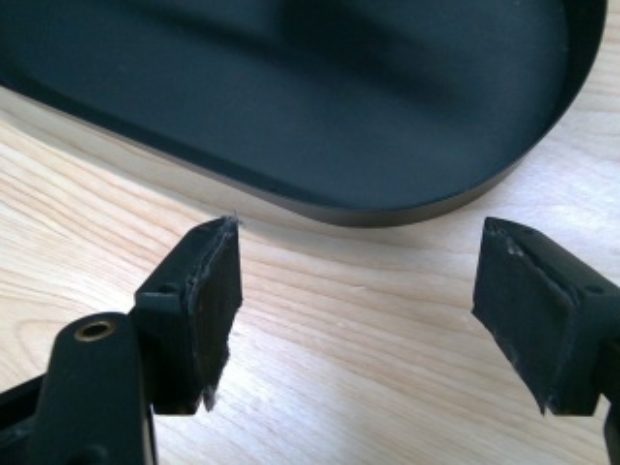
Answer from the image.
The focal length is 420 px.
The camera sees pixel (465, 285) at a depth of 151 millimetres.
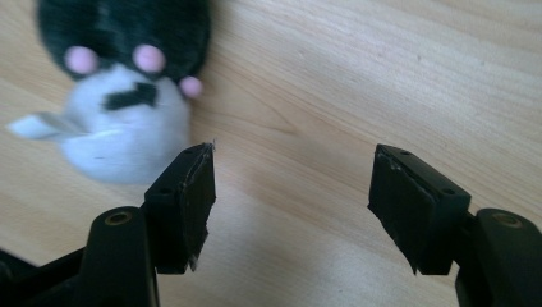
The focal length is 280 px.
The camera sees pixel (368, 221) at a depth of 152 millimetres.
